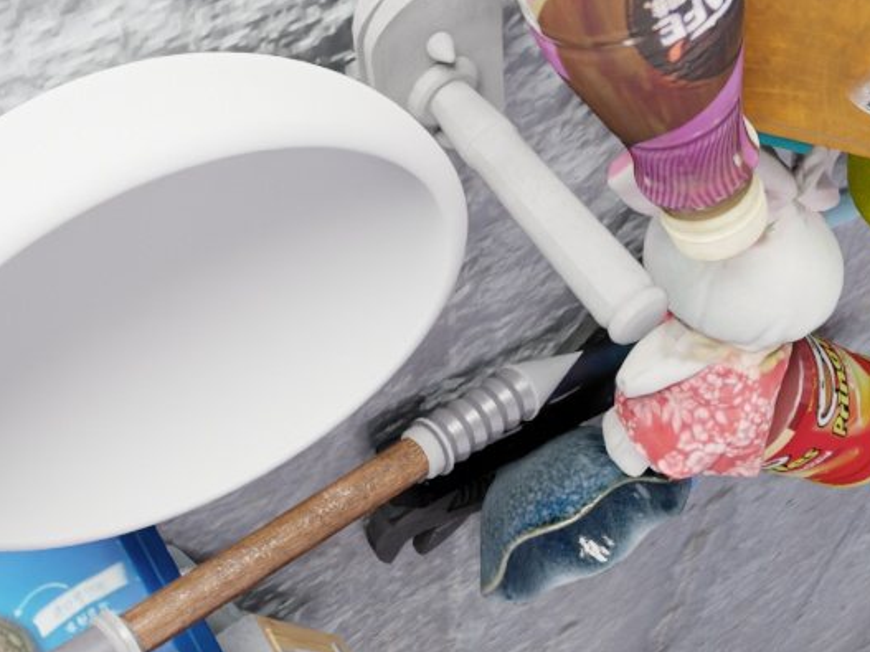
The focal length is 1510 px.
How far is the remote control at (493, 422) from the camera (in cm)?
67.3
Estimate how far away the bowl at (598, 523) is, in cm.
71.6
